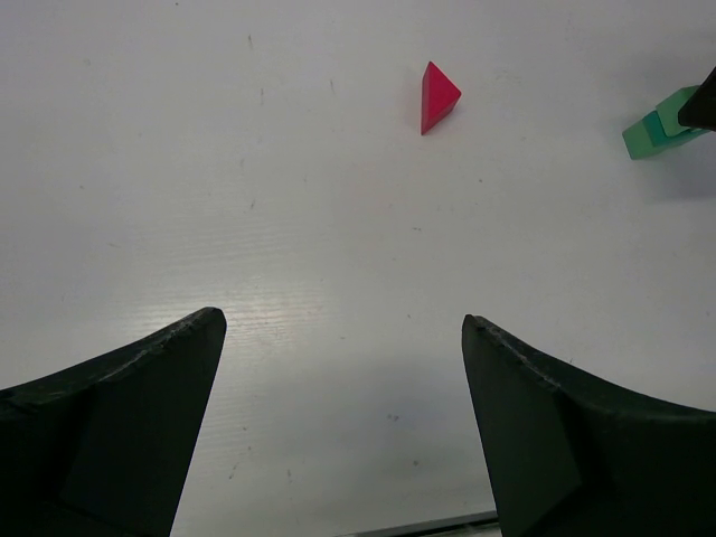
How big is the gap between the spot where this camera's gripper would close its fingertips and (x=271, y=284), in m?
0.23

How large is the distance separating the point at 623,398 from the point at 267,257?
0.32 meters

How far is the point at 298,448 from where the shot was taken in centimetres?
34.5

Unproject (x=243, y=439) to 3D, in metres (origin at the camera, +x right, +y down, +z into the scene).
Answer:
(-0.090, 0.130, 0.342)

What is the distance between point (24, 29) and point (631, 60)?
0.57 metres

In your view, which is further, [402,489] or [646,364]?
[646,364]

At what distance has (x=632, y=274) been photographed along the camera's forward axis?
0.40 metres

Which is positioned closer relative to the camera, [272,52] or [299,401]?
[299,401]

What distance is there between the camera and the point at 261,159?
1.251 ft

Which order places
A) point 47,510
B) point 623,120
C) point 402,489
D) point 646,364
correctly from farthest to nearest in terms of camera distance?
point 623,120
point 646,364
point 402,489
point 47,510

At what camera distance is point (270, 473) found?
340 mm

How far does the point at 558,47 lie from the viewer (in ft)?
1.43

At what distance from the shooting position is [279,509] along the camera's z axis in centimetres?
33.6

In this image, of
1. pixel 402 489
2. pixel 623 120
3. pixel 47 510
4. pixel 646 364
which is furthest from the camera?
pixel 623 120

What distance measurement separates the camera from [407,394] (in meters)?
0.36

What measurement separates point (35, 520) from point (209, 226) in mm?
316

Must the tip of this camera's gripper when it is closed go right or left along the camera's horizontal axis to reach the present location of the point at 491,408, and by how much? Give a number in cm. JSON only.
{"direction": "right", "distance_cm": 4.2}

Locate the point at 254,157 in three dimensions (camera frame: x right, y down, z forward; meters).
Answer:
(-0.090, -0.100, 0.381)

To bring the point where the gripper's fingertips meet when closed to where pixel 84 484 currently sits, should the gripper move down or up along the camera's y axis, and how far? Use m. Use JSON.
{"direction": "down", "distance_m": 0.021}

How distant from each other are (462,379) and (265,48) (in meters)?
0.34

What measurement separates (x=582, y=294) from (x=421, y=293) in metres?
0.15

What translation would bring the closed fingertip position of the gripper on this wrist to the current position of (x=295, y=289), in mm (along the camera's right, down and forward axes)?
(-46, -3, 217)

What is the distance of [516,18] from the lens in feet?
1.43

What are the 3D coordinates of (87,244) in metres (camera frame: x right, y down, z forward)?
(-0.219, -0.023, 0.353)

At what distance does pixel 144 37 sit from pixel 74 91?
3.06 inches

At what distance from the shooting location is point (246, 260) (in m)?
0.36

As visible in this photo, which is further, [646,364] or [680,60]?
[680,60]
